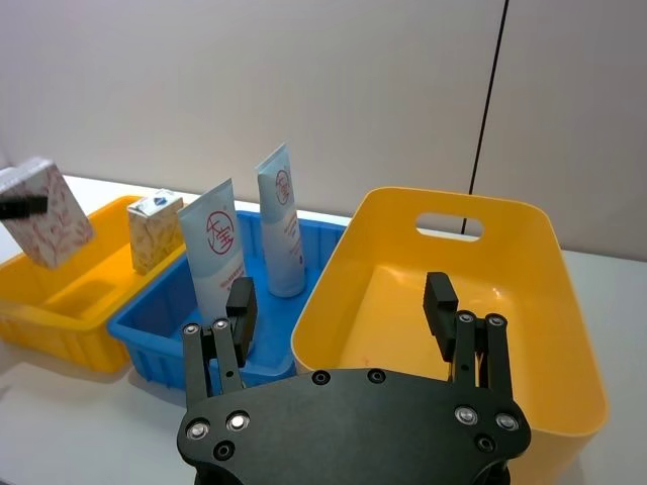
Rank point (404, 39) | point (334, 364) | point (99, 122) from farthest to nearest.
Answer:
1. point (99, 122)
2. point (404, 39)
3. point (334, 364)

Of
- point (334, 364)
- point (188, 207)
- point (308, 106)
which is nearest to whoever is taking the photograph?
point (188, 207)

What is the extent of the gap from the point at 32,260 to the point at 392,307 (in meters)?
0.38

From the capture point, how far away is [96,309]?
0.46m

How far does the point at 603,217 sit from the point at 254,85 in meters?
0.53

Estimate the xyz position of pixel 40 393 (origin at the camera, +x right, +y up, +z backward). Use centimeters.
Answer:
(-26.5, -14.3, -36.6)

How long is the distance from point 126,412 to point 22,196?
22.0cm

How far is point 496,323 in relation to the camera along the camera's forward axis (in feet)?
0.50

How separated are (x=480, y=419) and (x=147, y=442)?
1.044 feet

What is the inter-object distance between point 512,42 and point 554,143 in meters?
0.14

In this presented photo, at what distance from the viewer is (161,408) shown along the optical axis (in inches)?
13.97

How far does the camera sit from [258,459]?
0.10 meters

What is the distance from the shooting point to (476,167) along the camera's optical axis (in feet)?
1.84

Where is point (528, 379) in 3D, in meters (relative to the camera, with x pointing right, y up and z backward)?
(0.173, -0.119, -0.336)

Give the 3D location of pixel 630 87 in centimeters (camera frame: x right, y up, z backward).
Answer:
(35.6, 17.9, -45.9)

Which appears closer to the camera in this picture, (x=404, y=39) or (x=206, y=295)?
(x=206, y=295)

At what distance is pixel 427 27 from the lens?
49.0cm

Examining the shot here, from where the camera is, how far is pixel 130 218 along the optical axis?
0.46 m

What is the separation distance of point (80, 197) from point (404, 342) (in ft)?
2.10

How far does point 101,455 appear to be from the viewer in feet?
1.05

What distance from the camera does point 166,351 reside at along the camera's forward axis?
0.32 meters

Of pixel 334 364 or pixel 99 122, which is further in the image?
pixel 99 122

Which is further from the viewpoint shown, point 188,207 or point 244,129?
point 244,129
